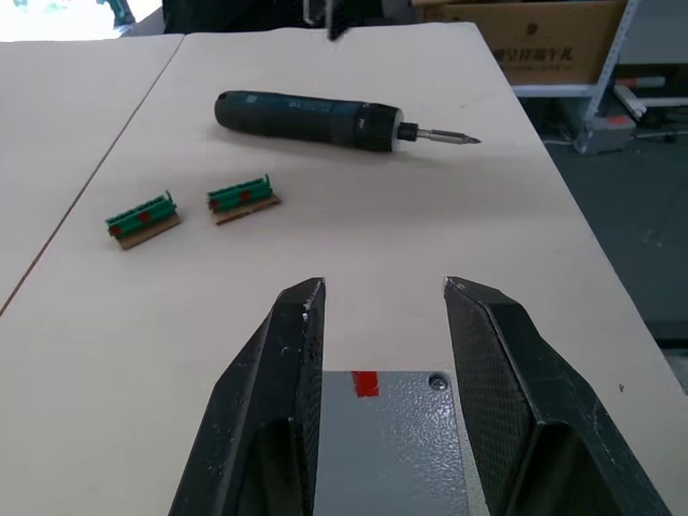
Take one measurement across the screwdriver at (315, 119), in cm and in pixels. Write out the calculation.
Real span ≈ 23.6 cm
Edges: (216, 107), (478, 140)
Span in the image = √((478 − 216)² + (140 − 107)²) = 264 px
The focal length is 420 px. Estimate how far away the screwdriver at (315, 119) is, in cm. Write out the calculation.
Distance = focal length × real span ÷ span in the image = 420 × 23.6 ÷ 264 = 37.5 cm
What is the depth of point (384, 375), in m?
0.17
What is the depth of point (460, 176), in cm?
34.5
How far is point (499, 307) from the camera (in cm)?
7.6
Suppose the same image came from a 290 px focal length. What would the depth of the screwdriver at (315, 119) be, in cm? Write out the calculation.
Distance = focal length × real span ÷ span in the image = 290 × 23.6 ÷ 264 = 25.9 cm
